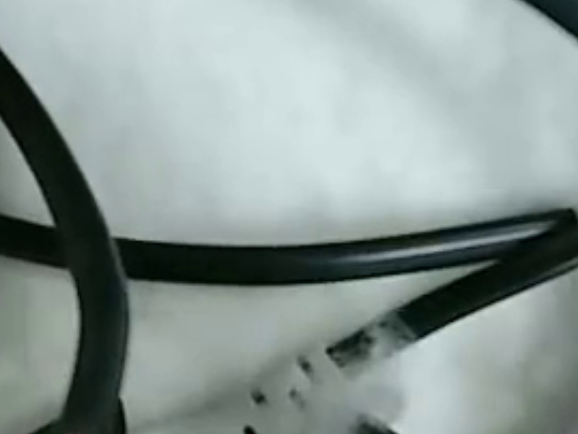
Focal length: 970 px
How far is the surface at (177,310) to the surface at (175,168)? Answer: about 0.02 m
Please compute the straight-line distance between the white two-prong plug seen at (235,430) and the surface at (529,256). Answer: about 0.04 m
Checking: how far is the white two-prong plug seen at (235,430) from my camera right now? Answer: about 0.12 m
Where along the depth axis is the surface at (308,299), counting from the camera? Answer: about 0.12 m
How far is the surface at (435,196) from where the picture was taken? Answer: about 0.12 m
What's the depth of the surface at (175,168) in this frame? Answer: about 0.12 m
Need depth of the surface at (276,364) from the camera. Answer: about 0.12 m
